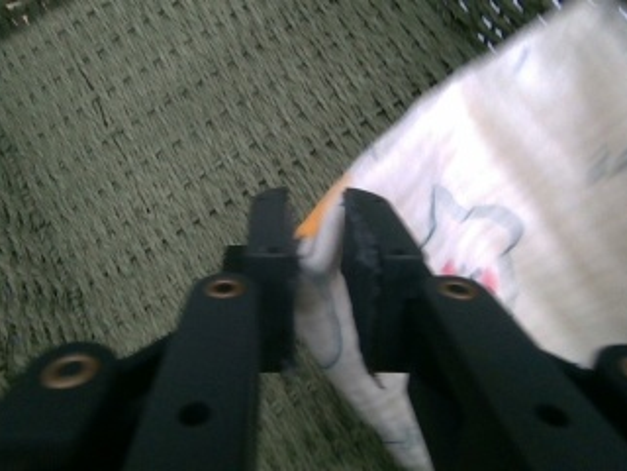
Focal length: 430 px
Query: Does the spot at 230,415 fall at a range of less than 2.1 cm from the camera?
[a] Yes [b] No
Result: [b] No
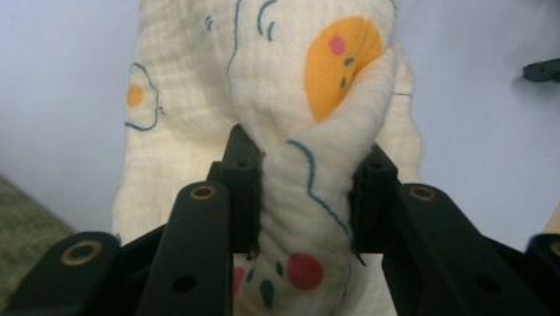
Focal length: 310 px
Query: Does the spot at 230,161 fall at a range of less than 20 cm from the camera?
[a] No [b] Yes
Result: [b] Yes
